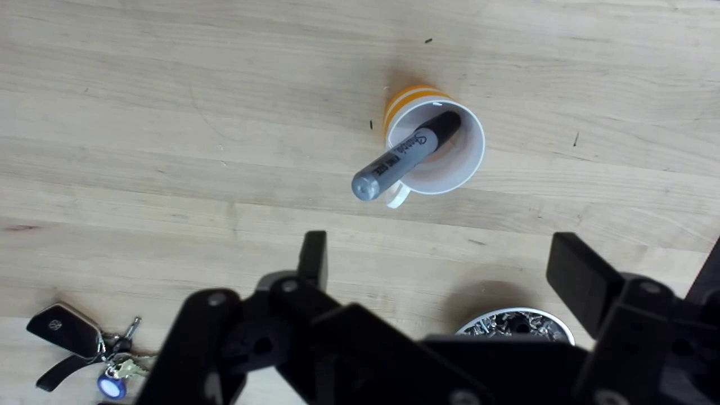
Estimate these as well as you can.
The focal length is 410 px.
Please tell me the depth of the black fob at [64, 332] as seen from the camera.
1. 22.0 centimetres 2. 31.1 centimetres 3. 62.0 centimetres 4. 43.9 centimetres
4.
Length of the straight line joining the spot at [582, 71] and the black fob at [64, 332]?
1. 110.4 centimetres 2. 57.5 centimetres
2.
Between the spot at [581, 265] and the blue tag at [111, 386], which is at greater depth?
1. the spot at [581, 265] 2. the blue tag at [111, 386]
2.
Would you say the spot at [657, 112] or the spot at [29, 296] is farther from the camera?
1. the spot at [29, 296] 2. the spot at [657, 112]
1.
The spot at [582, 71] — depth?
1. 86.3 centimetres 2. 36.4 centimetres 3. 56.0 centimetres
2.
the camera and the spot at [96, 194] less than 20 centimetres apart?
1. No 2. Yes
1.
